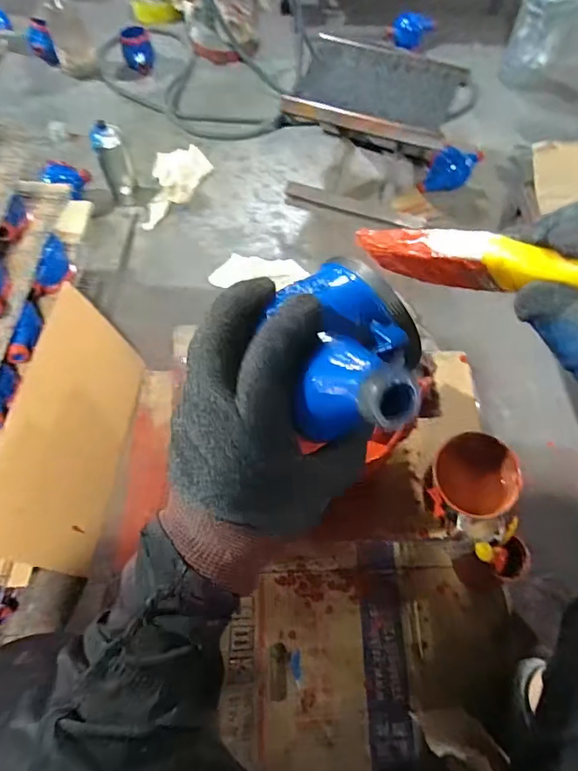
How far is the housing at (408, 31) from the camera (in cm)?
144.7
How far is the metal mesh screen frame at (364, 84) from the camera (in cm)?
101.3
